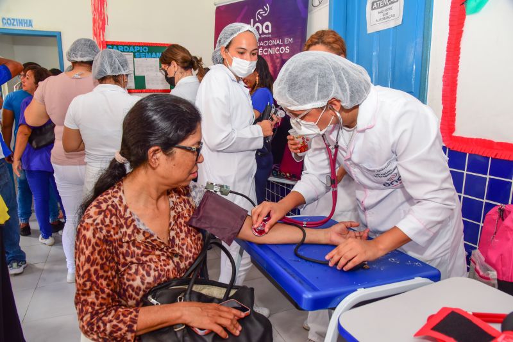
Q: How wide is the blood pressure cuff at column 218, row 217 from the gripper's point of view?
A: 13 centimeters.
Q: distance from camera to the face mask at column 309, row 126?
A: 182 centimeters.
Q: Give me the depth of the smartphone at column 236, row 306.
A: 159 centimeters.
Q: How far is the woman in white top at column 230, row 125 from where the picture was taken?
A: 257 centimeters.
